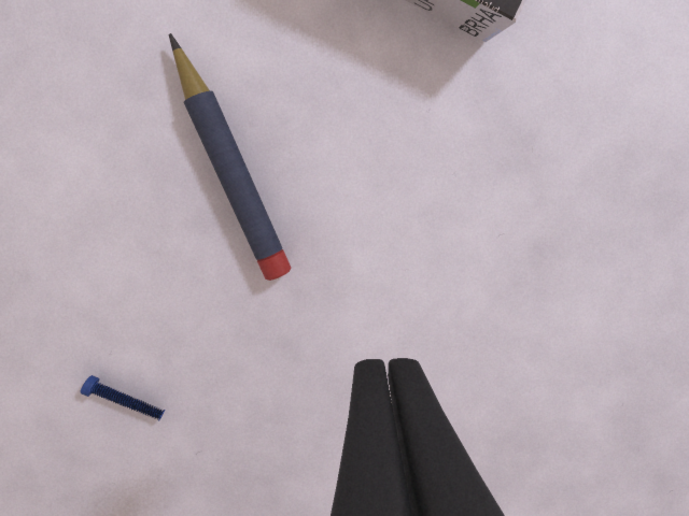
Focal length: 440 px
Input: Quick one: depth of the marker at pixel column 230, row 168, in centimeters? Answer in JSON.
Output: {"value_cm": 18.5}
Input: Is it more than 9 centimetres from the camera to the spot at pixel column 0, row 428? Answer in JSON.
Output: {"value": true}
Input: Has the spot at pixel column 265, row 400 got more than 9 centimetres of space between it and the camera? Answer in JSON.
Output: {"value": true}
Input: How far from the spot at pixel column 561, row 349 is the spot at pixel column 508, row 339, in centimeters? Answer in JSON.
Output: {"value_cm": 2.9}
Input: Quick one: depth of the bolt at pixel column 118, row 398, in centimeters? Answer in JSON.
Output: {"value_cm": 21.3}
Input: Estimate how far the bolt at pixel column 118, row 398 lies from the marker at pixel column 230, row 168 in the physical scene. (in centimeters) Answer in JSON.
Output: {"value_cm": 12.5}
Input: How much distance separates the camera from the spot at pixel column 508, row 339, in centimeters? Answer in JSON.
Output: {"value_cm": 22.6}
